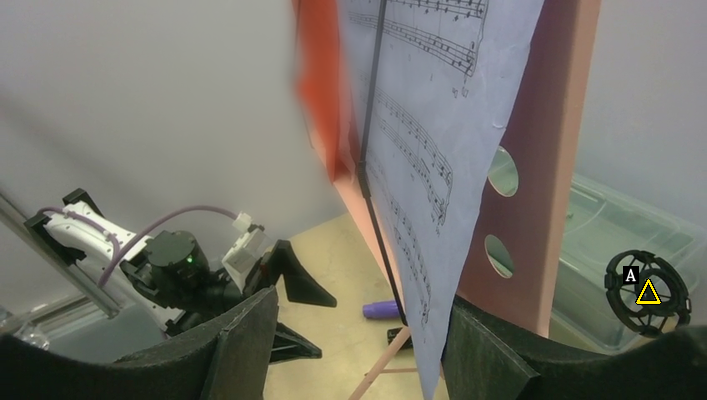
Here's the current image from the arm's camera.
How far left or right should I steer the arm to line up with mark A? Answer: Right 13.1in.
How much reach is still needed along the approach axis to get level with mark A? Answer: Approximately 5.7in.
